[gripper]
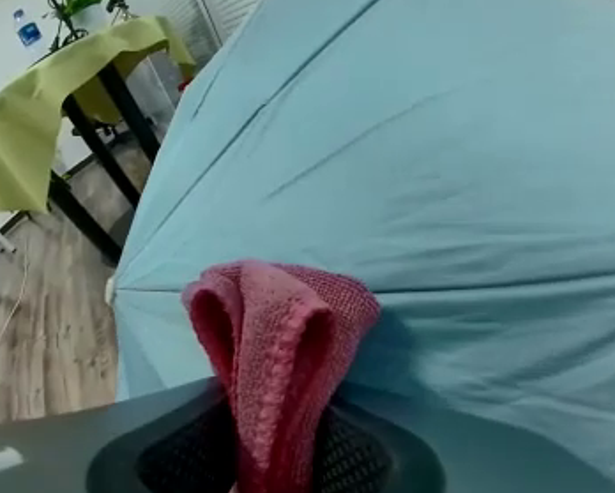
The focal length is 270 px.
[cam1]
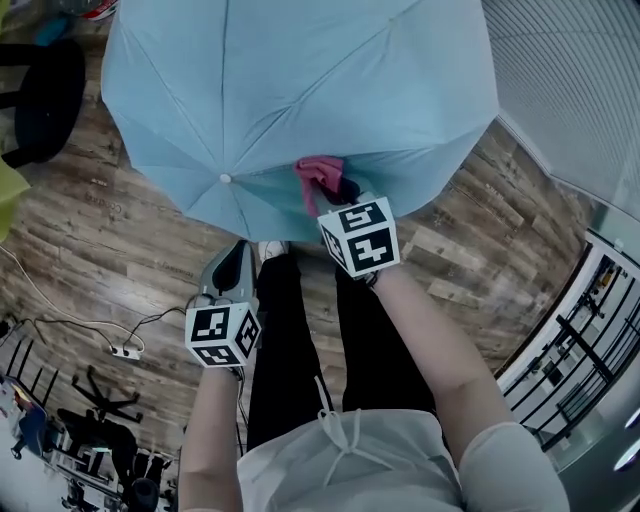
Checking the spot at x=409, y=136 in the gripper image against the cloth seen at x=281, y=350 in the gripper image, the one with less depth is the cloth seen at x=281, y=350 in the gripper image.
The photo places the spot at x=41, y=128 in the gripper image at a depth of 428 millimeters.
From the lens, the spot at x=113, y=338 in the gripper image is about 799 millimeters away.
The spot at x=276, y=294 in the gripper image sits 61 millimeters from the camera.
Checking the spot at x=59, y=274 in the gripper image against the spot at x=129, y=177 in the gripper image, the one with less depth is the spot at x=59, y=274 in the gripper image.
